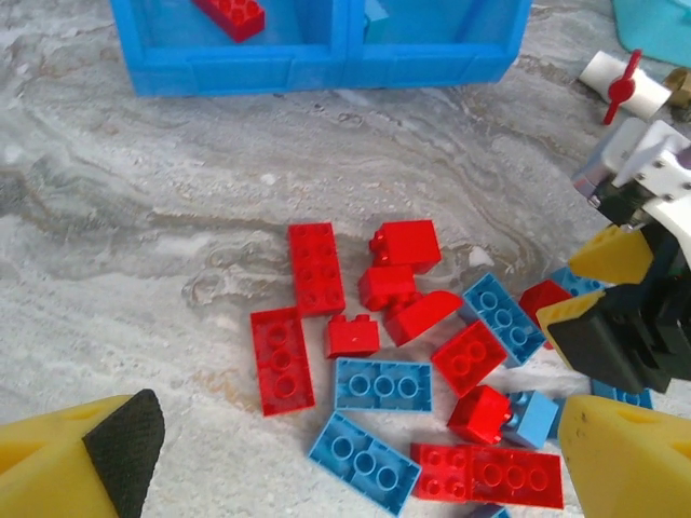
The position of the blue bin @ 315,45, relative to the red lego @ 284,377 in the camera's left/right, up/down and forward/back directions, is 0.015 metres to the right, 0.230 metres up and 0.051 metres forward.
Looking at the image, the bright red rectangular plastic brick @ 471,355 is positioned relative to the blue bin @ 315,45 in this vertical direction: down.
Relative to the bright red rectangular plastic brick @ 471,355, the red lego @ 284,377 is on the left in the image.
